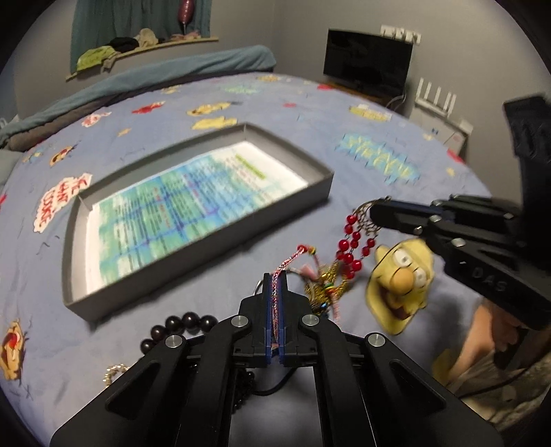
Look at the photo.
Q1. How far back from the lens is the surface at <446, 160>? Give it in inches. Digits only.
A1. 15.9

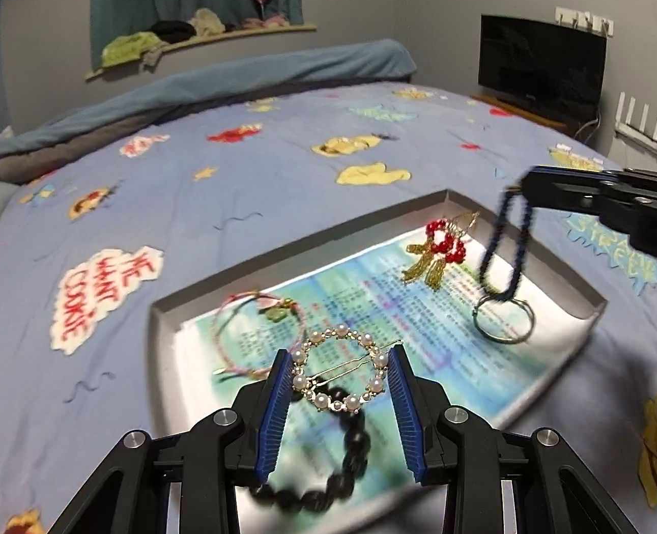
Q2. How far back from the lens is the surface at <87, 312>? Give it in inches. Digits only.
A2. 9.6

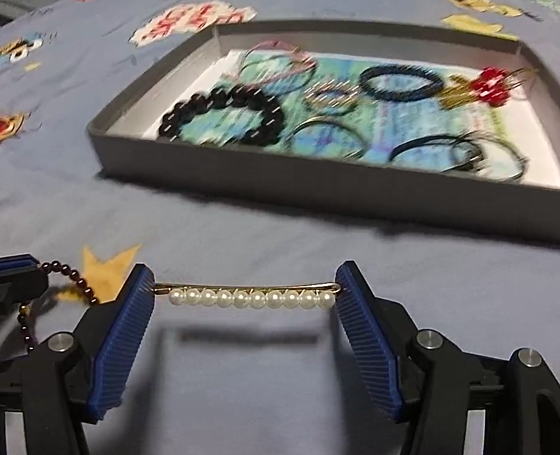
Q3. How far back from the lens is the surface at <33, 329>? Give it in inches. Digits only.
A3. 5.7

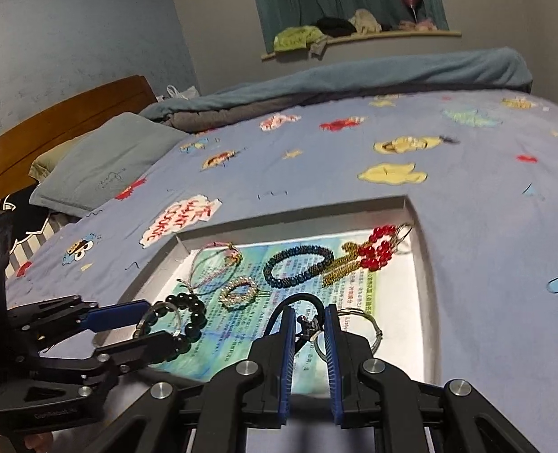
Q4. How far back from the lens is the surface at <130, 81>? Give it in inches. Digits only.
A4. 57.4

